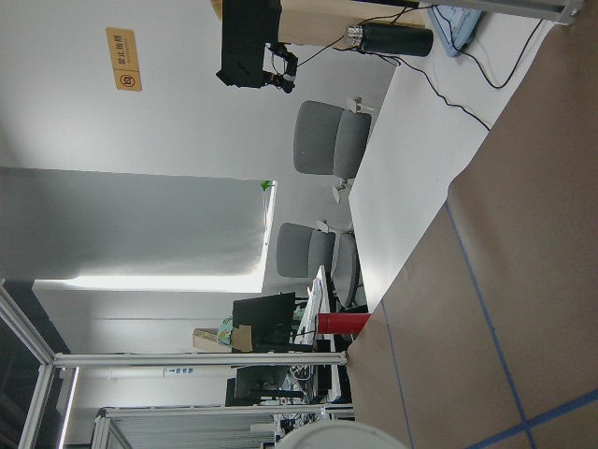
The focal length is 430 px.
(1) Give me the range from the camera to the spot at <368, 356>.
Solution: Looks like 1.23 meters.
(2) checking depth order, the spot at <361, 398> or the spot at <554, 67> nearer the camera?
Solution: I'd say the spot at <554, 67>.
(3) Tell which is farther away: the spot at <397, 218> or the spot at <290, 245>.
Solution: Probably the spot at <290, 245>.
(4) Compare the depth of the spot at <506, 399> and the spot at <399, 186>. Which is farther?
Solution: I think the spot at <399, 186>.
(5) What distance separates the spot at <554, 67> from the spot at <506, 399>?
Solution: Just about 0.46 meters.
